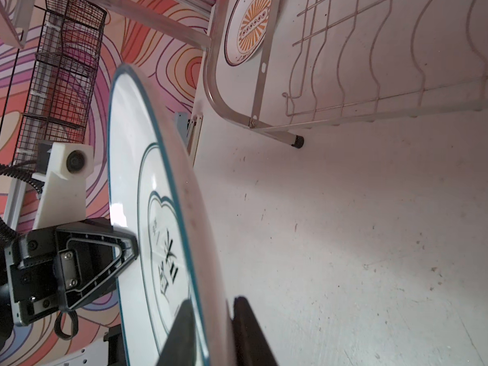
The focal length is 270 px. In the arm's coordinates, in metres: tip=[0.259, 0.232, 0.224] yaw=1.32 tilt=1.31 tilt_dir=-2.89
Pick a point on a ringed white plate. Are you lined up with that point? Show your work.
Ringed white plate: at (156, 201)
Going straight down, the gripper lands at: (483, 319)
Offset right in the image ≈ -0.034 m
Offset up in the image ≈ 0.049 m
Image right, in the arm's axes = (cos(yaw), sin(yaw)) = (cos(1.32), sin(1.32)) = (0.248, 0.969)
Image up, in the arm's axes = (-sin(yaw), cos(yaw)) = (-0.969, 0.248)
Move = offset right × image right + offset up × image up = -0.034 × (0.248, 0.969) + 0.049 × (-0.969, 0.248) = (-0.056, -0.021) m
New position = tip + move = (0.259, 0.232) + (-0.056, -0.021) = (0.203, 0.211) m
Distance to move = √((-0.056)² + (-0.021)²) = 0.060 m
Lined up (within 0.02 m)? 0.060 ≥ 0.02, so no
